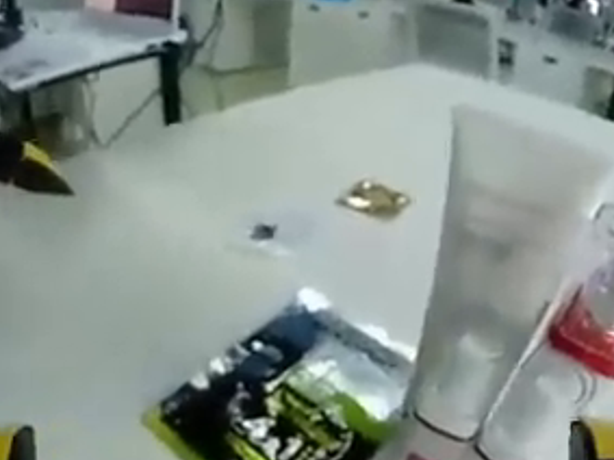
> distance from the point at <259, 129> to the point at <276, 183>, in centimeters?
About 17.5 centimeters, straight-line.
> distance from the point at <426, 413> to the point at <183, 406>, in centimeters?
About 15.5 centimeters, straight-line.
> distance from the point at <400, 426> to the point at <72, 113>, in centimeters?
About 207.4 centimeters, straight-line.
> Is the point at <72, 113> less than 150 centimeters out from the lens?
Nope.
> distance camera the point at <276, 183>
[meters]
Close to 0.508 meters.
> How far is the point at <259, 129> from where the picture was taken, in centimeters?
It's about 65.1 centimeters away.
